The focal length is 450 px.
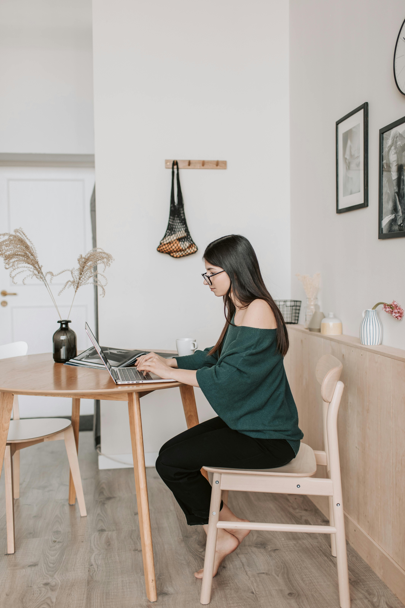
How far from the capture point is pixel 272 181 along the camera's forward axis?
8.95ft

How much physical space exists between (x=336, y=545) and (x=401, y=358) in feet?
2.06

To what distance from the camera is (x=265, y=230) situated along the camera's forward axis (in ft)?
8.96

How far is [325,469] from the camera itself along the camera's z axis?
84.0 inches

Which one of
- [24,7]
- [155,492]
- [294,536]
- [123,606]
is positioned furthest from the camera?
[24,7]

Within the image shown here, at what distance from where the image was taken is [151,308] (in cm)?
267

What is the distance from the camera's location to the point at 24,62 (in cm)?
317

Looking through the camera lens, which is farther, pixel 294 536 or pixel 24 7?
pixel 24 7

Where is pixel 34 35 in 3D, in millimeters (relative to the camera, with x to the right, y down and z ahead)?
(-1168, -1862, 3145)

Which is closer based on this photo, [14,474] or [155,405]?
[14,474]

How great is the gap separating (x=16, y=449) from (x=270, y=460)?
3.69 feet

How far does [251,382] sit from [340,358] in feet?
1.90

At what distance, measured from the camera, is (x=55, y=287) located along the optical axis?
135 inches

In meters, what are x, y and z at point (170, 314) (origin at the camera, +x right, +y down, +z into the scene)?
(-0.19, 0.06, 2.69)

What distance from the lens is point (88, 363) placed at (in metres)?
1.91

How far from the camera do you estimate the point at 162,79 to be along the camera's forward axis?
2.61m

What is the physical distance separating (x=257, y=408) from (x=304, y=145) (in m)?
1.61

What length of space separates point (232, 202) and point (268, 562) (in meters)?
1.87

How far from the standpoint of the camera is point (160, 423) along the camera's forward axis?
8.88 feet

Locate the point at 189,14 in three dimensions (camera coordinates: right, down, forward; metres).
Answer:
(-0.08, -1.66, 2.60)

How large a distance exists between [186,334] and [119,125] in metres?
1.27

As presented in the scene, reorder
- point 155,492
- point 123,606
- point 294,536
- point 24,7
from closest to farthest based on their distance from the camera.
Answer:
point 123,606, point 294,536, point 155,492, point 24,7

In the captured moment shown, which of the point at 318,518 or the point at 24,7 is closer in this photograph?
the point at 318,518
